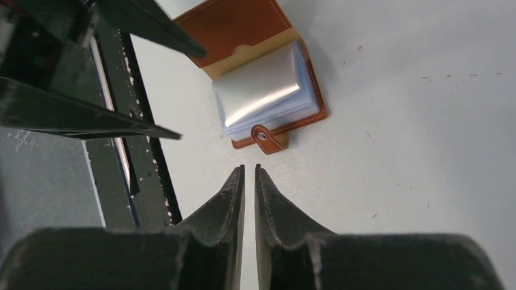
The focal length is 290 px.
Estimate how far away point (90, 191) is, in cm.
41.9
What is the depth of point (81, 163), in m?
0.43
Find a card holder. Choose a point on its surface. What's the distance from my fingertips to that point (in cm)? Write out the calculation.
Where the fingertips would meet: pixel (249, 173), depth ≈ 14.9 cm
Card holder: pixel (256, 63), depth ≈ 27.6 cm
Forward = object depth - fingertip depth = 27.6 - 14.9 = 12.7 cm
Right of the fingertips ≈ 0.6 cm
Down from the fingertips ≈ -8.9 cm
Distance = √(forward² + right² + down²) = √(12.7² + 0.6² + (-8.9)²) = 15.5 cm
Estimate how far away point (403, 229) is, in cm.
24.0
